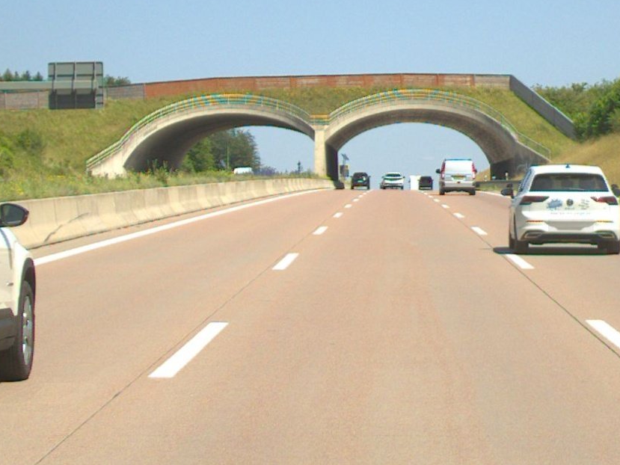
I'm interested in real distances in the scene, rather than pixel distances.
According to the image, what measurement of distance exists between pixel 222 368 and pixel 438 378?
172cm

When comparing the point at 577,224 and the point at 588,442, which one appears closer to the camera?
the point at 588,442

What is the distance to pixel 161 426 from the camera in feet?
47.6

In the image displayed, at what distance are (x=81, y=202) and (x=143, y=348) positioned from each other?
2917cm

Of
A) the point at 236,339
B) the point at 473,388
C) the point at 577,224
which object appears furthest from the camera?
the point at 577,224

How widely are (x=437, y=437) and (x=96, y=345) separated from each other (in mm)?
6903

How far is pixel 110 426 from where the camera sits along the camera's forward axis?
14.6 meters

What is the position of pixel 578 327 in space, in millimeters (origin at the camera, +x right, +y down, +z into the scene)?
(2410, 844, 22949)

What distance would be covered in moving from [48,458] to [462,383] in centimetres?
497

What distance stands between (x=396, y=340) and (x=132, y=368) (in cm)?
331

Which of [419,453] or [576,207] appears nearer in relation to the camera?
[419,453]

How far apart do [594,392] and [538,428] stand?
7.73ft

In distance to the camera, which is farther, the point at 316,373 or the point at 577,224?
the point at 577,224

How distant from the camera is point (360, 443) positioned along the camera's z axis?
44.9 feet

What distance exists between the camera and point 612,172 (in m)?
39.6

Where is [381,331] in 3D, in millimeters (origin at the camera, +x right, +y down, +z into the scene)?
(627, 859, 22441)

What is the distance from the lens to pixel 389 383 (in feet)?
56.8

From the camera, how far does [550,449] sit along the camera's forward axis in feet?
44.1

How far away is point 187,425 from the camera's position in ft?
48.2

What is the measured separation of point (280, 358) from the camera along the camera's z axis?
63.5 ft

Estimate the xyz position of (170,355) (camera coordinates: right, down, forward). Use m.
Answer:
(-1.07, 0.93, 19.61)

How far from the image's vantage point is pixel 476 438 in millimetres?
14088

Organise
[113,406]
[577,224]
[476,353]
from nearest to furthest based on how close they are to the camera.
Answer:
[113,406]
[476,353]
[577,224]
